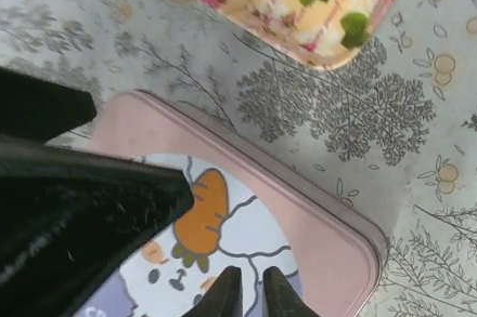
**Fingertips: closer than 44 cm to the flowered tray seen at [311, 0]? (Y/N)**
Y.

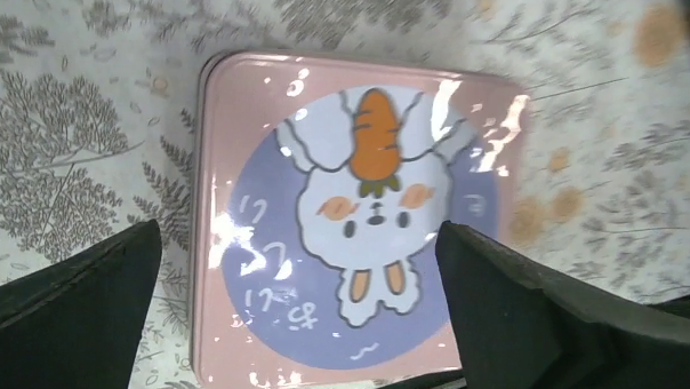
**Fingertips: closer than 26 cm to the divided tin seen at [356, 151]? (Y/N)**
Y.

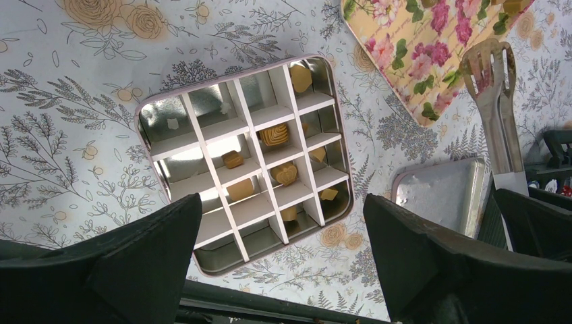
**Fingertips: closer than 20 cm to the flowered tray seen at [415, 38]? (Y/N)**
N.

